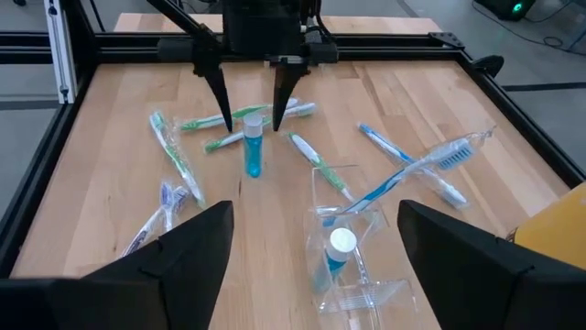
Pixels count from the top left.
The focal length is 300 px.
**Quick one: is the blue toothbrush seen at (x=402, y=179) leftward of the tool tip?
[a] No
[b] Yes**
a

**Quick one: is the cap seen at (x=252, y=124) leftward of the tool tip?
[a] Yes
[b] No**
a

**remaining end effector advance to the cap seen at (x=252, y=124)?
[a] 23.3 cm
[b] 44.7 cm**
a

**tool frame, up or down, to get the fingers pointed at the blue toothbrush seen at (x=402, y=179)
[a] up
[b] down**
b

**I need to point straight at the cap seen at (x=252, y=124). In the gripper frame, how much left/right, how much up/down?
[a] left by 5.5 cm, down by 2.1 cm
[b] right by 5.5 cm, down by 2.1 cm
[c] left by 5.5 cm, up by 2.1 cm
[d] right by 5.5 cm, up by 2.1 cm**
a

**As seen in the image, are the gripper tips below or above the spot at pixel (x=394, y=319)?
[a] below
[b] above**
b

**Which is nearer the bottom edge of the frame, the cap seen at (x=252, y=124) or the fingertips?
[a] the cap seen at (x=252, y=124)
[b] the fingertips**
b

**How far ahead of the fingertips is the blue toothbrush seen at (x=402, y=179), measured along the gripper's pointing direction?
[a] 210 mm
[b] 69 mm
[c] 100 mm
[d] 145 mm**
d

